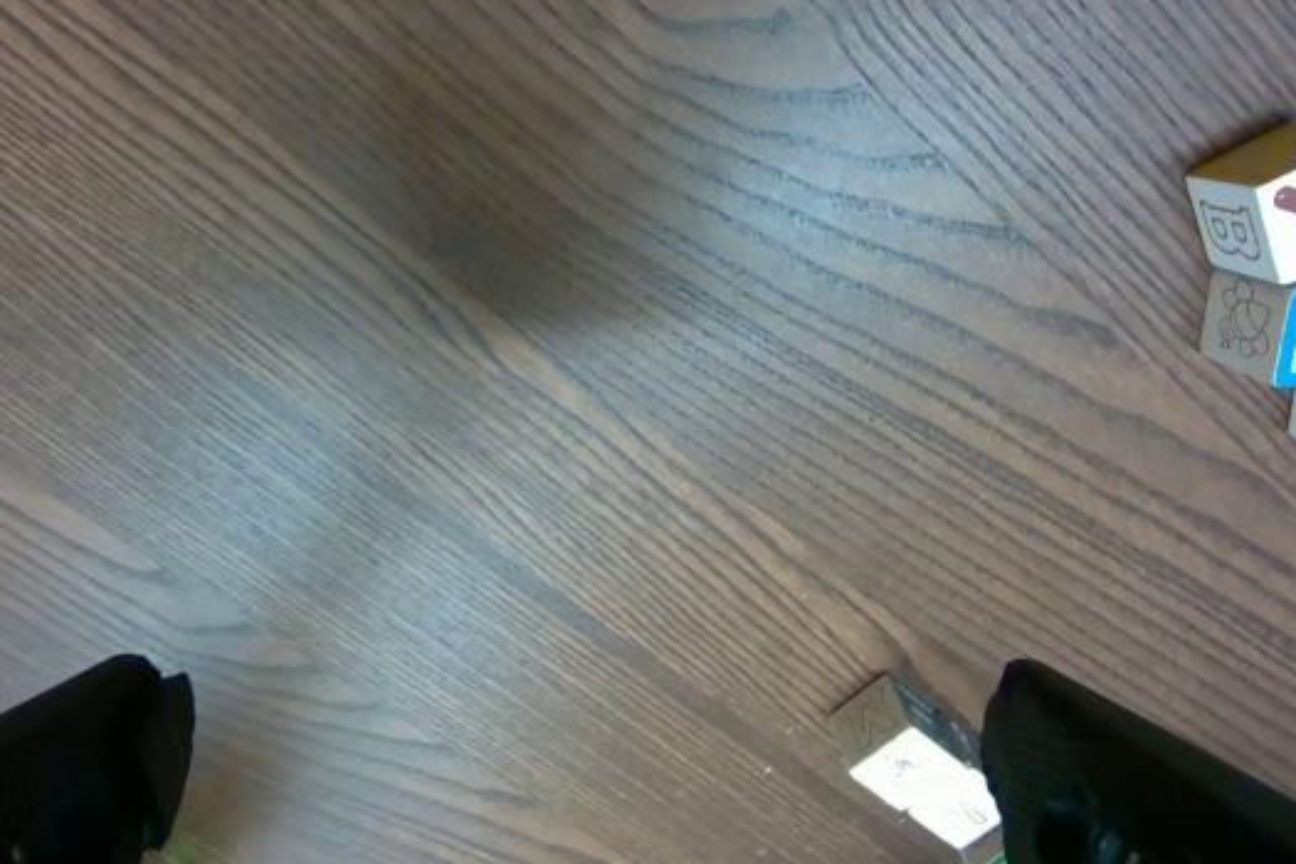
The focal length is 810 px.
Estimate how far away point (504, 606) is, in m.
0.304
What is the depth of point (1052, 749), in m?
0.081
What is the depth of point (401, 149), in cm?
24.1
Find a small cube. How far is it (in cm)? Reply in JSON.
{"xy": [1270, 188], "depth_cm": 20.6}
